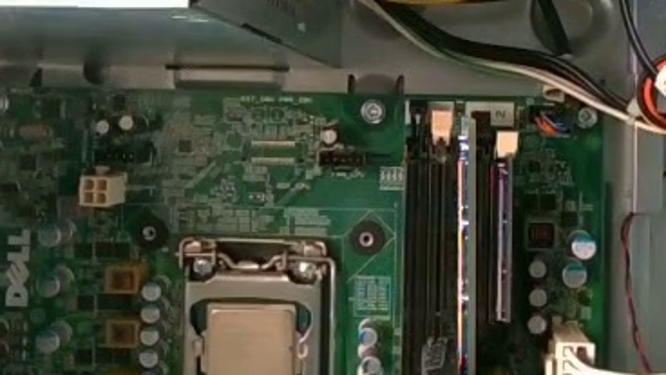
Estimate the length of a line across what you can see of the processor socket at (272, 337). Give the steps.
Real size: about 4.8 cm
Edges: (184, 339), (329, 336)
Size in pixels = sqrt((329 - 184)^2 + (339 - 336)^2) = 145 px
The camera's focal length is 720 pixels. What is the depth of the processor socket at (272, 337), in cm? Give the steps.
Depth = focal length * real size / size in pixels = 720 * 4.8 / 145 = 23.8 cm
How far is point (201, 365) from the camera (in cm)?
23.9
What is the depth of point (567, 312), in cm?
23.8
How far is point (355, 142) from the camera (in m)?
0.246
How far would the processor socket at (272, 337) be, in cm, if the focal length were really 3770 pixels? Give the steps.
Depth = focal length * real size / size in pixels = 3770 * 4.8 / 145 = 124.8 cm
